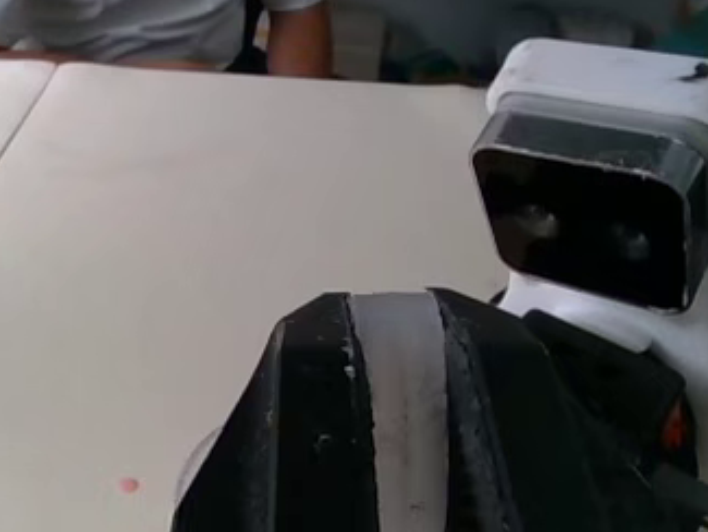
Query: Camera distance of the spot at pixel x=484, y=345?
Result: 3.2 inches.
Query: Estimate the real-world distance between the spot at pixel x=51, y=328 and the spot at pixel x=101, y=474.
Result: 4.1 inches.
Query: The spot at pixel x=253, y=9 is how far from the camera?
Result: 45.2 inches.
